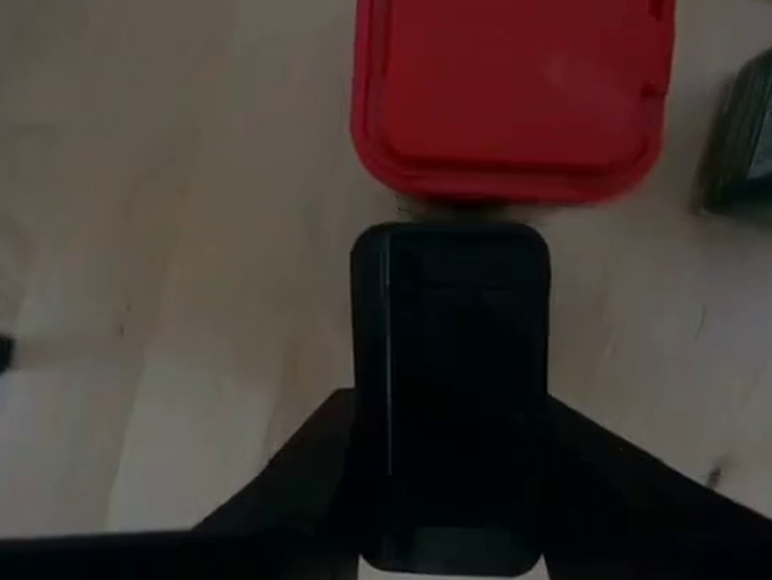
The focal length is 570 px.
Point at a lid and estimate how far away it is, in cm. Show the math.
Position in the image: (512, 86)
Edges: (355, 101), (662, 101)
Apparent size = 662 - 355 = 307 px
Physical size ≈ 4.5 cm
Depth = focal length * physical size / apparent size = 570 * 4.5 / 307 = 8.4 cm
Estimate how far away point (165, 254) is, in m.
0.171
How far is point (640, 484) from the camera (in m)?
0.068
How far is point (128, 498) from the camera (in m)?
0.181
